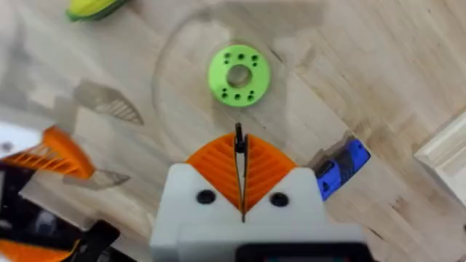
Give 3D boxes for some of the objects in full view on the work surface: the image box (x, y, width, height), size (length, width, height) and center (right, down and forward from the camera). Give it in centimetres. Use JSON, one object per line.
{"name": "green plastic ring", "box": [208, 44, 63, 63], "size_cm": [8.5, 8.4, 2.1], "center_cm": [0.8, -8.0, 38.6]}

